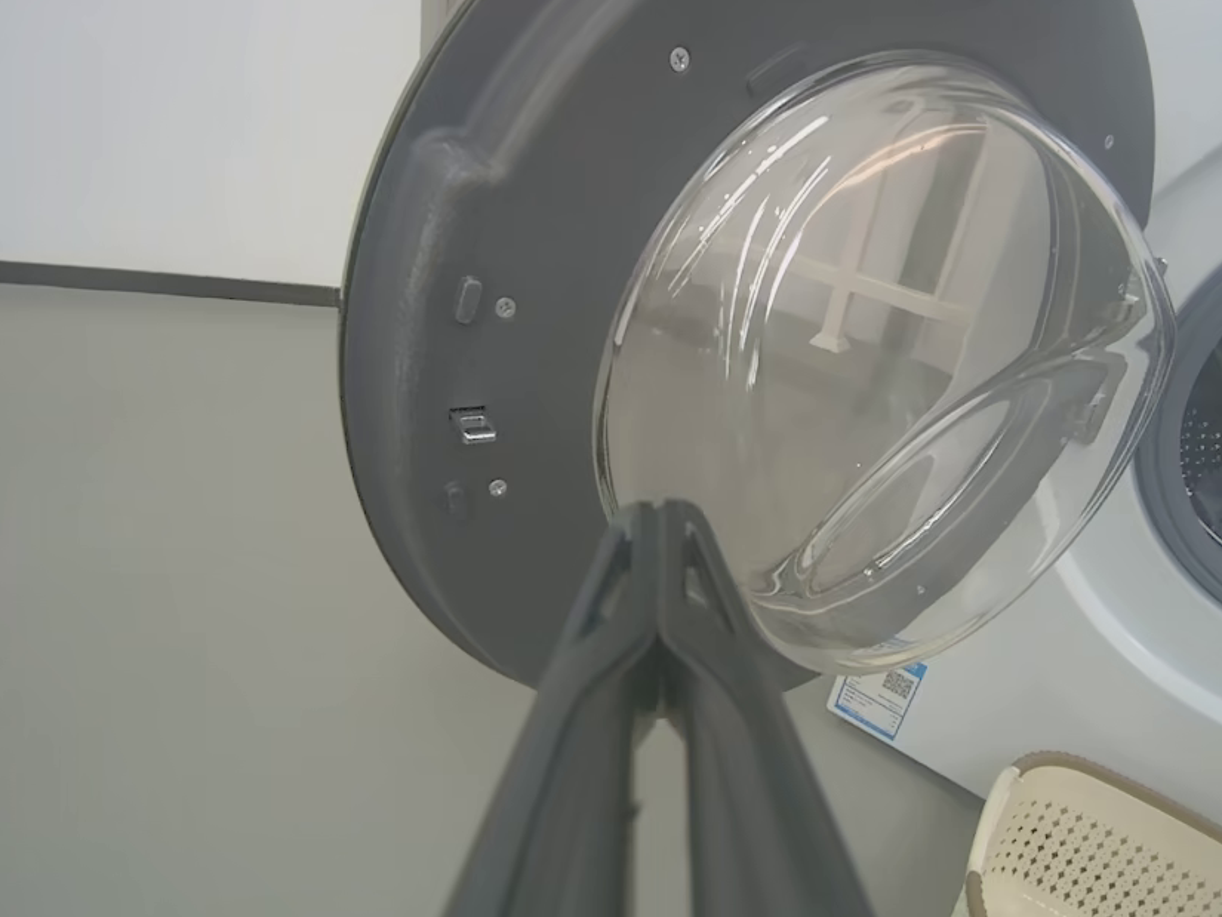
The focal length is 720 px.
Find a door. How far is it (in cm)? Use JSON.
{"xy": [754, 274], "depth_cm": 27.0}
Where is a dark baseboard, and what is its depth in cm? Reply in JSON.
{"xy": [27, 274], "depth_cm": 134.3}
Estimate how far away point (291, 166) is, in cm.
135.0
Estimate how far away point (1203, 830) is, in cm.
51.4
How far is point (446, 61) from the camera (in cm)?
23.2
